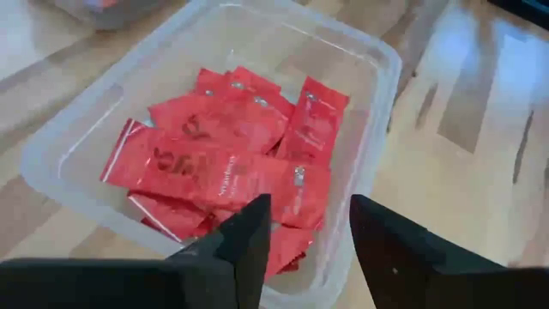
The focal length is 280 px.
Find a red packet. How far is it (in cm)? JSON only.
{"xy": [307, 144], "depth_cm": 25.9}
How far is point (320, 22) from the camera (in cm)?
25.6
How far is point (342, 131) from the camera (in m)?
0.289
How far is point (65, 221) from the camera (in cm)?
19.8
